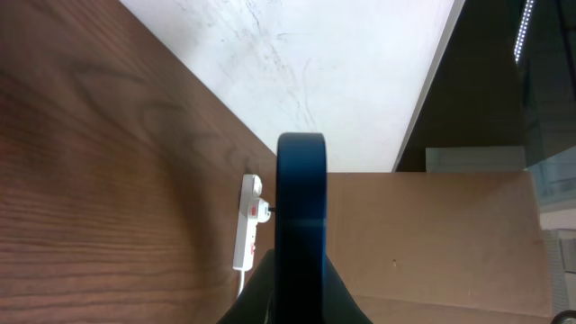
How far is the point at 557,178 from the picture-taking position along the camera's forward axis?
2629 mm

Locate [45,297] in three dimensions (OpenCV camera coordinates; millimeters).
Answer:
(-208, 115, 246)

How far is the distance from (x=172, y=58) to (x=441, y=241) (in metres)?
0.891

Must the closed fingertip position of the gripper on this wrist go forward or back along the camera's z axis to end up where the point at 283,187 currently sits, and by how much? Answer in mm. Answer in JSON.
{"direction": "back", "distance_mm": 24}

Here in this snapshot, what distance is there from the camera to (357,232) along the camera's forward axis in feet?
3.222

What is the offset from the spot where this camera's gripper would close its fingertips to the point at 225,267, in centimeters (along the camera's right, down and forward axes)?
(-12.6, 17.3, 47.8)

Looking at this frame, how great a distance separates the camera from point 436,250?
896 millimetres

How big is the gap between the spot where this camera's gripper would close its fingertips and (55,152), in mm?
262

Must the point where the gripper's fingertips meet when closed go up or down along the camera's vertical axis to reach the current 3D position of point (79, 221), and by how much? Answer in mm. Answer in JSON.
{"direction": "down", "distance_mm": 23}

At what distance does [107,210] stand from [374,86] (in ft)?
1.342

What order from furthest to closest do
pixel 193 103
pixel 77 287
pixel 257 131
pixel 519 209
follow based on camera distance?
pixel 519 209
pixel 257 131
pixel 193 103
pixel 77 287

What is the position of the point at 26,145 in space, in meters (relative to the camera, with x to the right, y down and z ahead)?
(-0.211, -0.014, 0.231)

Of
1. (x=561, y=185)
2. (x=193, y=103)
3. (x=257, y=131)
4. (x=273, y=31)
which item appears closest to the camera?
(x=273, y=31)

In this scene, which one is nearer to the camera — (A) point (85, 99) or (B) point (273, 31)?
(A) point (85, 99)

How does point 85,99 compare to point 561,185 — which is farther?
point 561,185

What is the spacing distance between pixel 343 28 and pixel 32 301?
403 millimetres

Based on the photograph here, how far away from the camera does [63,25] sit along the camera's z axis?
259mm

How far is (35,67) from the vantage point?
0.778 ft

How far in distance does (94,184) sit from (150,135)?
98mm

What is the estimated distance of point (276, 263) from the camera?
6.9cm

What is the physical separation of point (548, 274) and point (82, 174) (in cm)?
108.9

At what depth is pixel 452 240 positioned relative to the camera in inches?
35.08

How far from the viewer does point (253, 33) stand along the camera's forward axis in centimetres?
36.9

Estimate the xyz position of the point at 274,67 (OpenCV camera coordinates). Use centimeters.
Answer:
(-2.4, -14.3, 44.1)

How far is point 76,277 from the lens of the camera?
272 millimetres

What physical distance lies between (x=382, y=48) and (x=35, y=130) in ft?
1.239
